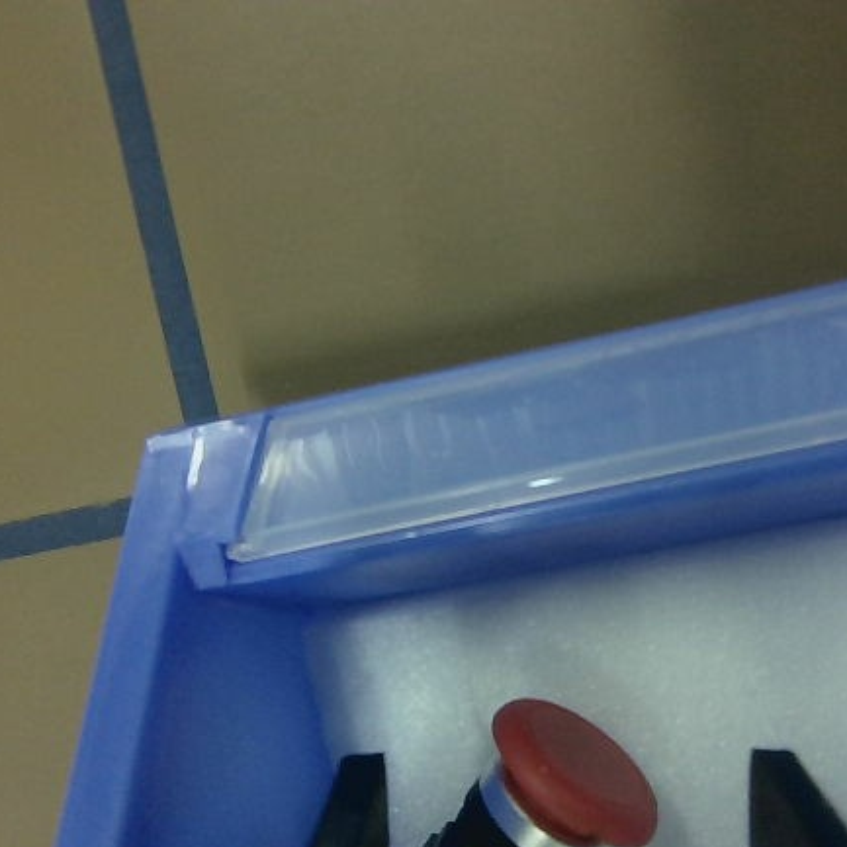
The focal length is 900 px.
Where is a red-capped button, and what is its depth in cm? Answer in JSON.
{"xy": [570, 773], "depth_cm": 17.7}
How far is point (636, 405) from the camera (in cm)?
16.7
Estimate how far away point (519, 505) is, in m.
0.163
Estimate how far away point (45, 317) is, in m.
0.239
